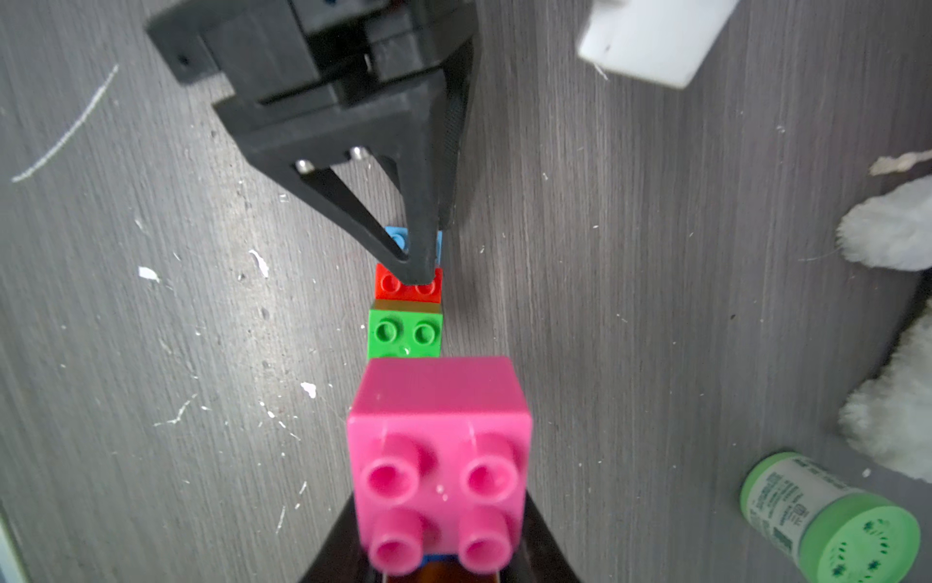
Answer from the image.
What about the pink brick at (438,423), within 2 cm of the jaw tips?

No

